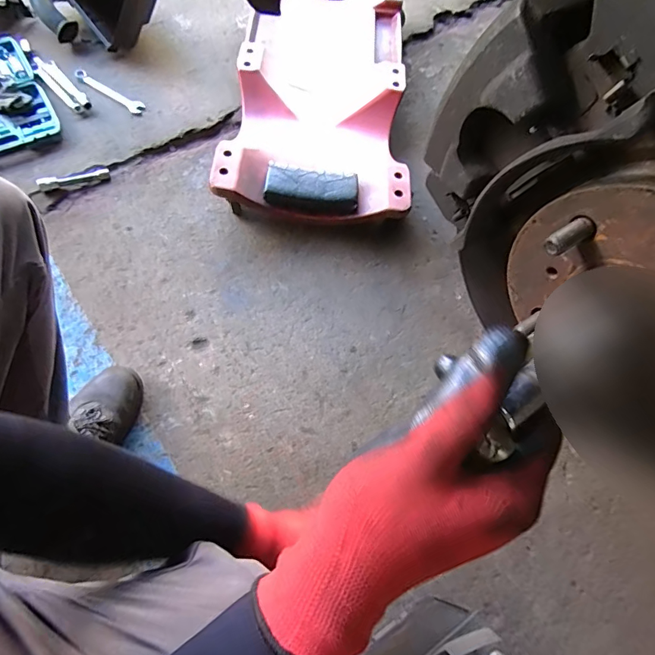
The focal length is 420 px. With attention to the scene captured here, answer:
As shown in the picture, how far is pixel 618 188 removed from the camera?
0.214 meters

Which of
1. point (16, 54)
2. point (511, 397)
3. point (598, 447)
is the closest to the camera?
point (511, 397)

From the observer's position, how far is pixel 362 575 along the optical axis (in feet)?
0.604

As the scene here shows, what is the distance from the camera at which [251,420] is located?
753 millimetres

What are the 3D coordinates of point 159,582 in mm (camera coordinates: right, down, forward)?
(-133, 200, 326)

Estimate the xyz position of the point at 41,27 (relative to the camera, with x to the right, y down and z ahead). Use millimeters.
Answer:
(-803, -842, 1118)

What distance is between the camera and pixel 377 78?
3.521ft

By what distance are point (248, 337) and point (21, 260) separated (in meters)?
0.444

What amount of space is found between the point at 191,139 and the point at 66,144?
0.954 ft

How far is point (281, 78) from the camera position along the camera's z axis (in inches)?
41.25

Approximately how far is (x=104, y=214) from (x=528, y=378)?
3.127 feet

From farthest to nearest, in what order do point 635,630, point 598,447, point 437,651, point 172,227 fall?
point 172,227, point 598,447, point 635,630, point 437,651

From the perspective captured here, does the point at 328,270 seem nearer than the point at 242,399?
No

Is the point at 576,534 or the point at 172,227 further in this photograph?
the point at 172,227

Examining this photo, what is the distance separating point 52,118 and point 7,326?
82.0 cm

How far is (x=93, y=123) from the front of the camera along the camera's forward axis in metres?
0.990

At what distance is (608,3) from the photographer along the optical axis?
18.5 cm

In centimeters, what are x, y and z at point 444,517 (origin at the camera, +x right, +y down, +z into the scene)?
(4.7, 7.7, 17.6)

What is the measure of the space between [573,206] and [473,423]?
5.70 inches

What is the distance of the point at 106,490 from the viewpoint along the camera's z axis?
31.5 centimetres

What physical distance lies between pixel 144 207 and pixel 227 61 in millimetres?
538

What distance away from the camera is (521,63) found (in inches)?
8.21

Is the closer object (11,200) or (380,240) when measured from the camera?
(11,200)
